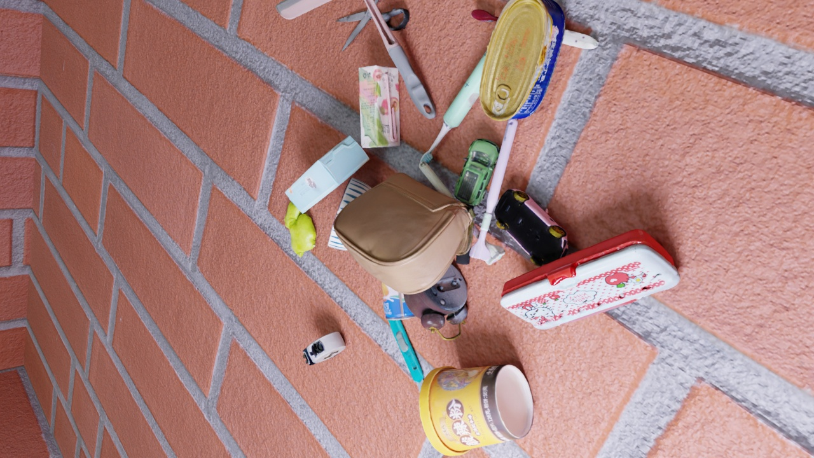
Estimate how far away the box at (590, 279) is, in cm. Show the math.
Opposite edges: (508, 311), (668, 252)
Actual size across the line of sight ≈ 19.7 cm
Size in pixels = √((668 − 508)² + (311 − 252)²) = 171 px
Focal length ≈ 580 px
Distance from the camera = focal length × actual size / size in pixels = 580 × 19.7 / 171 = 66.8 cm
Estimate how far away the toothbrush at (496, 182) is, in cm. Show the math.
Opposite edges: (508, 120), (480, 259)
Actual size across the line of sight ≈ 18.4 cm
Size in pixels = √((508 − 480)² + (259 − 120)²) = 142 px
Distance from the camera = focal length × actual size / size in pixels = 580 × 18.4 / 142 = 75.2 cm
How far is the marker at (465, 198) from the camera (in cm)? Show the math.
Opposite edges: (467, 165), (462, 264)
Actual size across the line of sight ≈ 14.0 cm
Size in pixels = √((467 − 462)² + (264 − 165)²) = 99 px
Distance from the camera = focal length × actual size / size in pixels = 580 × 14.0 / 99 = 82.0 cm
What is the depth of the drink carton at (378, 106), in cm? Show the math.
Opposite edges: (378, 65), (380, 147)
Actual size across the line of sight ≈ 12.7 cm
Size in pixels = √((380 − 378)² + (147 − 65)²) = 82 px
Distance from the camera = focal length × actual size / size in pixels = 580 × 12.7 / 82 = 89.8 cm
